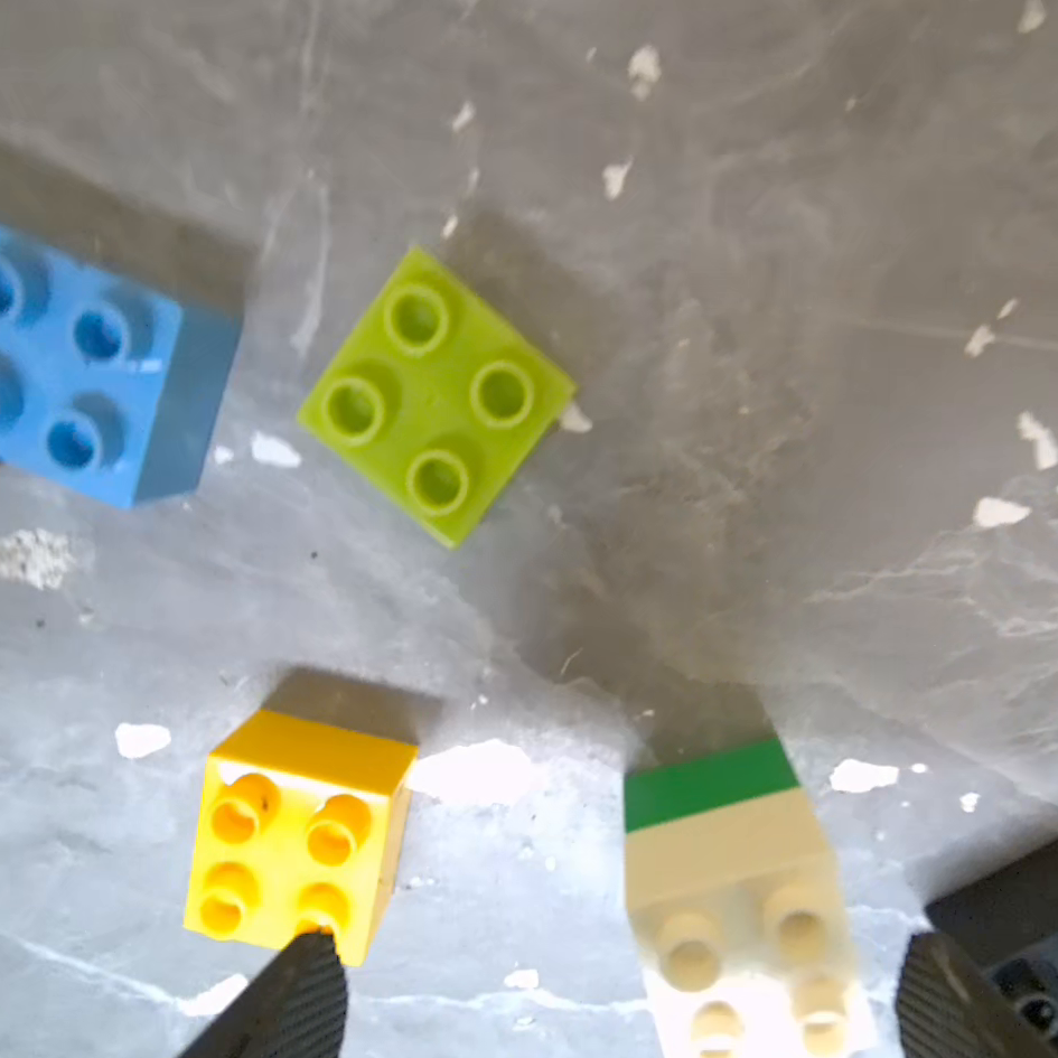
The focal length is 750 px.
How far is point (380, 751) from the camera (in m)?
0.14
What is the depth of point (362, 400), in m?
0.12
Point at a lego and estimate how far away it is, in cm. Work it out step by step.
Position in the image: (433, 395)
Edge pixels: (354, 329), (518, 469)
Size in the image = sqrt((518 - 354)^2 + (469 - 329)^2) = 216 px
Actual size ≈ 3.2 cm
Distance from the camera = focal length * actual size / size in the image = 750 * 3.2 / 216 = 11.1 cm
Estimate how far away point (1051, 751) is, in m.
0.15
